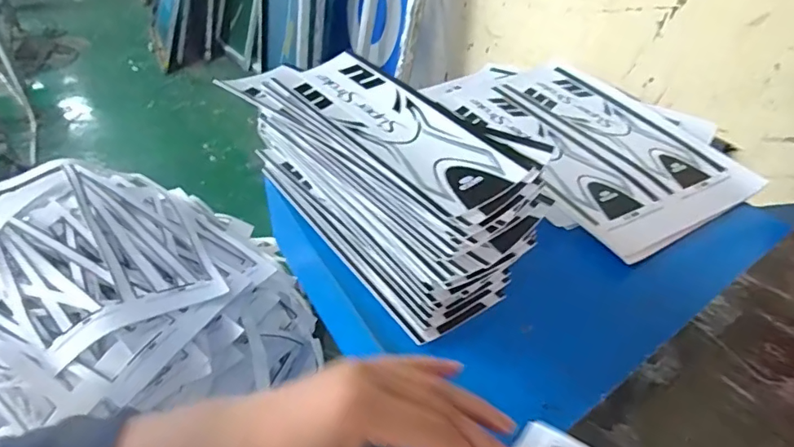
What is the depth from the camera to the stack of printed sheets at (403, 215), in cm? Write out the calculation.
Edge pixels: (279, 65), (493, 306)
True span across the line of sight ≈ 30.0 cm
Apparent span = sqrt((493 - 279)^2 + (306 - 65)^2) = 322 px
Focal length ≈ 500 px
Distance from the camera = focal length * true span / apparent span = 500 * 30.0 / 322 = 46.6 cm
